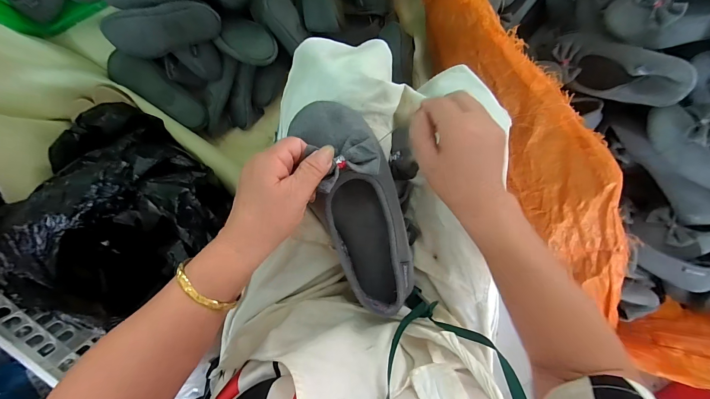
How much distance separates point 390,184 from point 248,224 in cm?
16.1

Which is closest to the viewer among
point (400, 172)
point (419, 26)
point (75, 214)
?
point (400, 172)

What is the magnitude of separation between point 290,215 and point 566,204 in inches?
19.11

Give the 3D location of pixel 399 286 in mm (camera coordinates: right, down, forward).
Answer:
(46, 90, 326)

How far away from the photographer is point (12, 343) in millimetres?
570

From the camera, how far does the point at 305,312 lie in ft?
1.14

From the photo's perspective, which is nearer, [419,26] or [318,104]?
[318,104]

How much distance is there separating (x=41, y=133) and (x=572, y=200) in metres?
0.95

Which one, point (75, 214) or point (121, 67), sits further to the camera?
point (121, 67)

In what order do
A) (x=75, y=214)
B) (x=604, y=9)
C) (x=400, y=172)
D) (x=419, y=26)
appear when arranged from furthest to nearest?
1. (x=419, y=26)
2. (x=604, y=9)
3. (x=75, y=214)
4. (x=400, y=172)

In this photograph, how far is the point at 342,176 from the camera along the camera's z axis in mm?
312

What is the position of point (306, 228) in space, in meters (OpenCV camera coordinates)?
(-0.055, 0.032, 0.356)

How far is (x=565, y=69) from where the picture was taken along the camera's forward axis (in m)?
0.60

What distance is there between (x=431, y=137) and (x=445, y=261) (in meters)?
0.16

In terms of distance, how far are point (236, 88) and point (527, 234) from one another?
0.67 meters

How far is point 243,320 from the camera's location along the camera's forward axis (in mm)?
388

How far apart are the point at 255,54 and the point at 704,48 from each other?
0.79 m

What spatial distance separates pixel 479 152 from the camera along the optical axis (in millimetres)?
284

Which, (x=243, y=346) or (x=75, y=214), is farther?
(x=75, y=214)

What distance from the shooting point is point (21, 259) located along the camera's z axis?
0.48m

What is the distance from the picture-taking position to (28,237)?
45.8 cm

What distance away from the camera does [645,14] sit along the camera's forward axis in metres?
0.52

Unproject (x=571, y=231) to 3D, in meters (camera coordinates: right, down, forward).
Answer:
(0.372, 0.055, 0.542)
